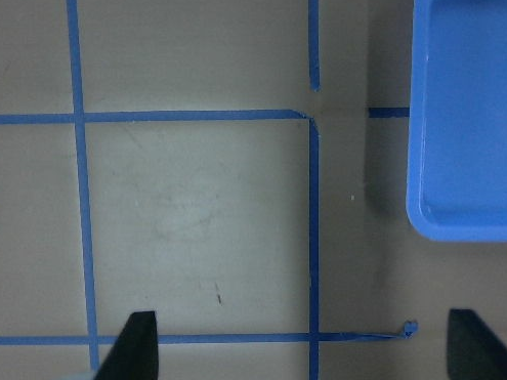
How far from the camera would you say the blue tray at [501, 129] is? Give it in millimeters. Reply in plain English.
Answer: The blue tray lies at roughly 475mm from the camera.
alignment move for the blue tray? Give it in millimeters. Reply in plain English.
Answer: Before approaching the blue tray, the arm must first move 222mm right and 38mm up.
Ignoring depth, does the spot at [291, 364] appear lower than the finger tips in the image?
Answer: Yes.
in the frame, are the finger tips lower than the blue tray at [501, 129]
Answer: Yes.
